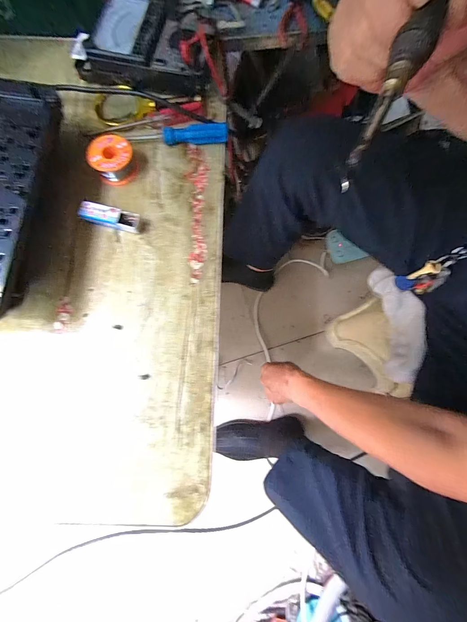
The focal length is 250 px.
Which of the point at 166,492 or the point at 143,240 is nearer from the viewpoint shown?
the point at 166,492

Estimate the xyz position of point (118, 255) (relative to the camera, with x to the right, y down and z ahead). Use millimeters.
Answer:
(-150, -73, 330)

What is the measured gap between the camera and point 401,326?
0.519 m

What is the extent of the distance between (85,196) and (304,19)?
1.630 feet

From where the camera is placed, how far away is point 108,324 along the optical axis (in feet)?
1.022

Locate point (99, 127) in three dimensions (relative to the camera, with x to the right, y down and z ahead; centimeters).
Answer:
(-19.3, -26.5, 36.4)

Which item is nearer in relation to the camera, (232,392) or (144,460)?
(144,460)

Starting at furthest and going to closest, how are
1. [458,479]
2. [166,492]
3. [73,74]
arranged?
[73,74] > [166,492] > [458,479]

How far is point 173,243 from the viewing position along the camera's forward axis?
334 mm

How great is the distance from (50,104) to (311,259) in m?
0.731

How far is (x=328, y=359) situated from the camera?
2.531 ft

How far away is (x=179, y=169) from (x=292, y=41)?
1.100 feet

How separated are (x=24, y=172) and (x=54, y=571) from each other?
92.9 centimetres

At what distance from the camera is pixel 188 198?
34.8 centimetres

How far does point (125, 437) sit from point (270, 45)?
2.165 ft

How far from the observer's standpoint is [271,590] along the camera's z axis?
0.645 m

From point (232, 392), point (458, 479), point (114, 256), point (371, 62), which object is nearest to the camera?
point (371, 62)

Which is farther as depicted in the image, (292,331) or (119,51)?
(292,331)

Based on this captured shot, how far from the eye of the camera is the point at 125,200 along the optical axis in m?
0.345

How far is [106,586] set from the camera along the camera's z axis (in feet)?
2.185

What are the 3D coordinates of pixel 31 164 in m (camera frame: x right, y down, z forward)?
(-0.239, -0.174, 0.300)

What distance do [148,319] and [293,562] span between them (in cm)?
79.2

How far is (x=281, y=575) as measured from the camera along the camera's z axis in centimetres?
65.7
